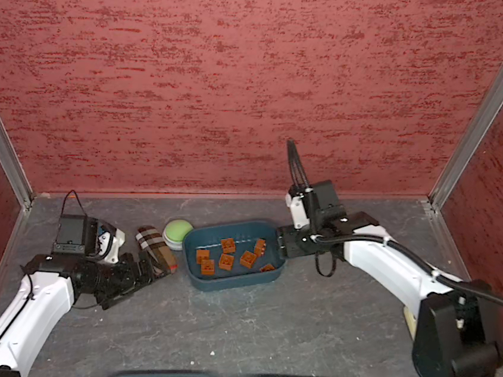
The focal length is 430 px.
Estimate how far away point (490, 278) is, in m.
1.053
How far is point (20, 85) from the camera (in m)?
1.013
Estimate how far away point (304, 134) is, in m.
1.121
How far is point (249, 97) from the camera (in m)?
1.029
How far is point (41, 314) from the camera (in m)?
0.538
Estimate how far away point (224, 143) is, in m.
1.136
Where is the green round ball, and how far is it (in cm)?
(173, 233), 112.5 cm
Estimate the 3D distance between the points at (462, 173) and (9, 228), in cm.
127.2
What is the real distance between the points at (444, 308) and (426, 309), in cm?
2.0
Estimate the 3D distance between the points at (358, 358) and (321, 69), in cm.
64.9
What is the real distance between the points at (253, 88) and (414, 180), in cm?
57.3
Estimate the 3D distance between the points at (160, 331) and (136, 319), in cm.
6.6
